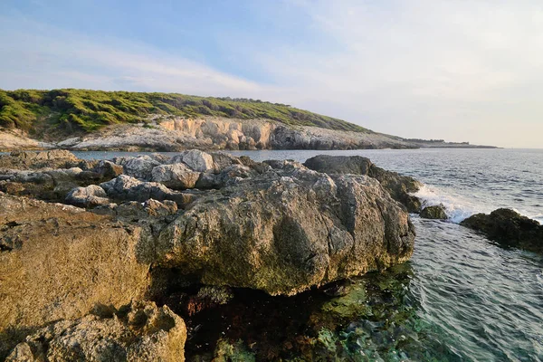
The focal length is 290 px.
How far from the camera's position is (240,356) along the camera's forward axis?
22.9 feet

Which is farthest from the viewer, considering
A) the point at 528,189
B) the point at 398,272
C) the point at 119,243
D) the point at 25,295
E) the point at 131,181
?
the point at 528,189

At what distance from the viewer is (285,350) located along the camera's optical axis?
721 cm

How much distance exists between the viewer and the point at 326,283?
1032 cm

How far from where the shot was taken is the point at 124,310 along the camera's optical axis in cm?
683

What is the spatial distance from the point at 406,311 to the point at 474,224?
12651mm

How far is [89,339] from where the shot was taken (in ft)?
18.4

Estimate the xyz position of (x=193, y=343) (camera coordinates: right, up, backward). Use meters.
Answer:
(-1.99, -4.12, -7.26)

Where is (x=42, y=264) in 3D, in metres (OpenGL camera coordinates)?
(-5.18, -1.90, -6.49)

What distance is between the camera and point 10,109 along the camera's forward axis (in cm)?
6944

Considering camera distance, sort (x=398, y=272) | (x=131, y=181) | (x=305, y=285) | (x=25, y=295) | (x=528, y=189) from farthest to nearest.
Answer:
(x=528, y=189) → (x=131, y=181) → (x=398, y=272) → (x=305, y=285) → (x=25, y=295)

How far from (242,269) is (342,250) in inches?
144

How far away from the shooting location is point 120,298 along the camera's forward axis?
24.7ft

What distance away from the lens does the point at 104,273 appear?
24.0 feet

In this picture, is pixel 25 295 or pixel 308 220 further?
pixel 308 220

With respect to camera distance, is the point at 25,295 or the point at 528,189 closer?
the point at 25,295

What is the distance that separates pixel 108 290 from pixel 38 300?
141cm

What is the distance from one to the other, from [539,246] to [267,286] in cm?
1495

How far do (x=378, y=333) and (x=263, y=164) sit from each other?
18.7 meters

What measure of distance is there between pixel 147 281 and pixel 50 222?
2996 millimetres

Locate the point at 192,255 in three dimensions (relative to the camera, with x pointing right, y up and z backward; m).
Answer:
(-2.40, -2.27, -8.69)

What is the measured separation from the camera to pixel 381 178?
24938 millimetres

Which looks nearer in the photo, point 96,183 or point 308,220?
point 308,220
